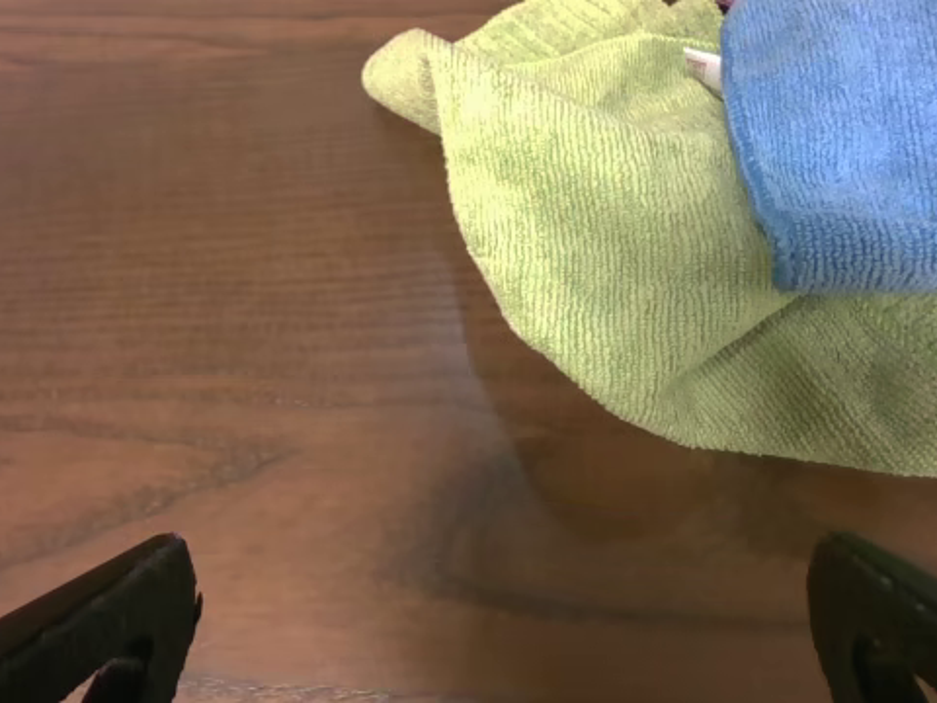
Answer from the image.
> How much farther forward along the gripper's axis is the lime-green cloth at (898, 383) than the fingertips (cm)? Leave out the unit.
7.3
> So is the lime-green cloth left of the fingers, or right of them?
right
